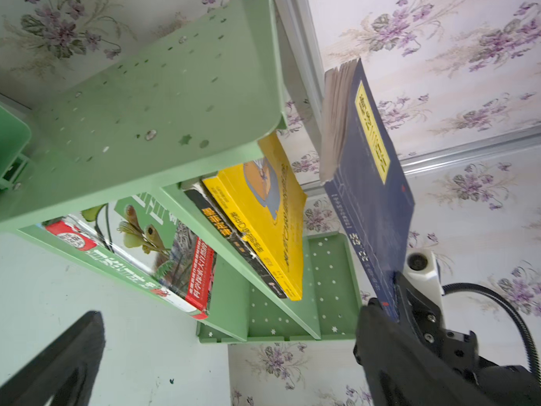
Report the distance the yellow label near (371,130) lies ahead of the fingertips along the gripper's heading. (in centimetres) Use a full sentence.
The forward offset of the yellow label near (371,130) from the gripper's fingertips along the gripper's axis is 17.0 centimetres.
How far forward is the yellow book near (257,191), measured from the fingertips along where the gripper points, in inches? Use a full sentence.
Along where the gripper points, the separation between its tips and the yellow book near (257,191) is 5.8 inches.
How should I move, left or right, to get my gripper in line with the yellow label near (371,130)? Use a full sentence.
Relative to the gripper, the yellow label near (371,130) is on the right.
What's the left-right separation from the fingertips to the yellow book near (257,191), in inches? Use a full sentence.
The lateral move that lines the hand up with the yellow book near (257,191) is 0.9 inches to the right.
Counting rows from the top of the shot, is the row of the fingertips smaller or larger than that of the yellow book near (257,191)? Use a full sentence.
The row number is larger for the fingertips.
